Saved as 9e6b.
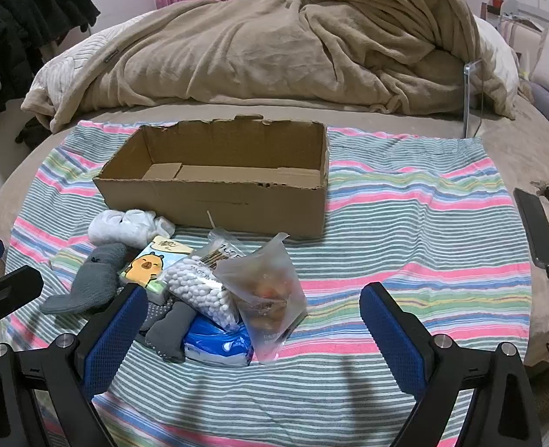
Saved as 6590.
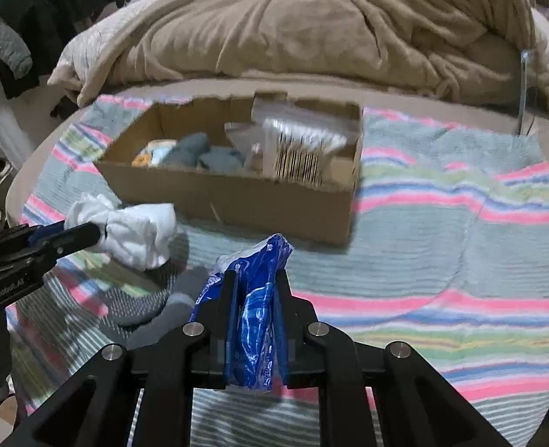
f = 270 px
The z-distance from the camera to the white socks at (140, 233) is 18.5 cm.
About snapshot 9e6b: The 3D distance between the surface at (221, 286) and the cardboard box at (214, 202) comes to 8.4 cm.
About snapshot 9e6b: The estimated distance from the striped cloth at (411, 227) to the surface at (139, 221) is 28.9 cm.
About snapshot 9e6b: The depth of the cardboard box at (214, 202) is 24.7 cm.
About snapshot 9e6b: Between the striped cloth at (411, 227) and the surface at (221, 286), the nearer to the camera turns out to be the surface at (221, 286).
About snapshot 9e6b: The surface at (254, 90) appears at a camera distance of 52.8 cm.
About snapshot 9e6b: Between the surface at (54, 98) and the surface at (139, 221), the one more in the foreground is the surface at (139, 221).
